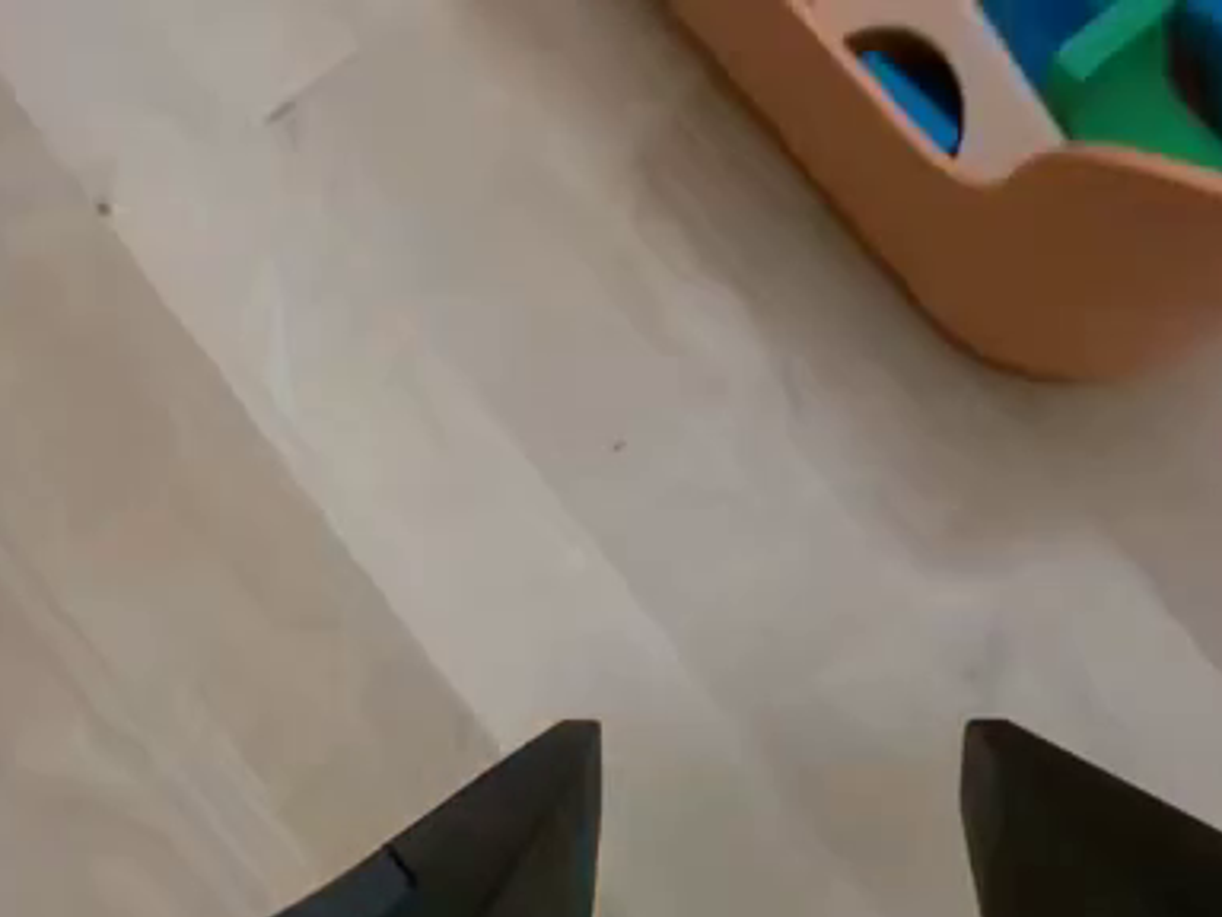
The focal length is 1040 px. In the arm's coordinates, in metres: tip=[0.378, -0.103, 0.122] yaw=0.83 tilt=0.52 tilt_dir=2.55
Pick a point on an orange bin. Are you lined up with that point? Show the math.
Orange bin: pixel (1077, 253)
Going straight down, the gripper lands at: (779, 749)
Gap right in the image ≈ 0.049 m
Gap up in the image ≈ 0.080 m
Image right, in the arm's axes = (cos(yaw), sin(yaw)) = (cos(0.83), sin(0.83)) = (0.675, 0.738)
Image up, in the arm's axes = (-sin(yaw), cos(yaw)) = (-0.738, 0.675)
Move = gap right × image right + gap up × image up = 0.049 × (0.675, 0.738) + 0.080 × (-0.738, 0.675) = (-0.026, 0.090) m
New position = tip + move = (0.378, -0.103) + (-0.026, 0.090) = (0.352, -0.013) m
Length of the move = √((-0.026)² + 0.090²) = 0.094 m
Lined up (within 0.02 m)? 0.094 ≥ 0.02, so no
